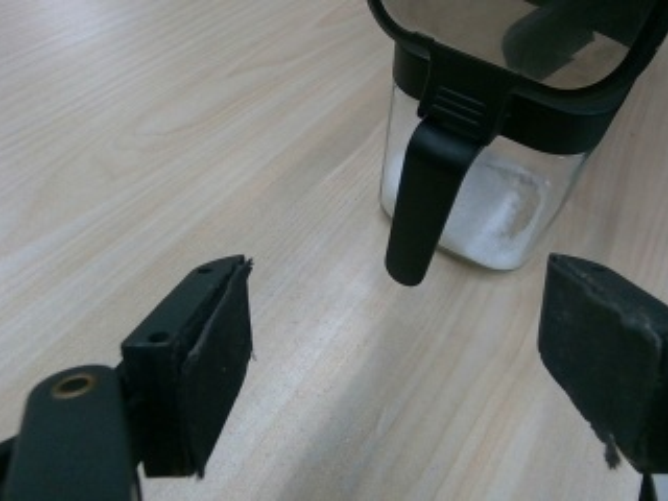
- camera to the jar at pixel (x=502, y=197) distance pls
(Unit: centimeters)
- 16.0 cm.
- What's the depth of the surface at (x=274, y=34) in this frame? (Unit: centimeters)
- 31.0 cm.
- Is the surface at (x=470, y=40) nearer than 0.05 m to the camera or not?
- Nope.
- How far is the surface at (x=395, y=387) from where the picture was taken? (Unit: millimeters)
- 159 mm.
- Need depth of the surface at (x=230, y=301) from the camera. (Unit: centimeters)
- 8.7 cm.
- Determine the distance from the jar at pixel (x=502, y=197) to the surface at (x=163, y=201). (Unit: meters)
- 0.148 m.
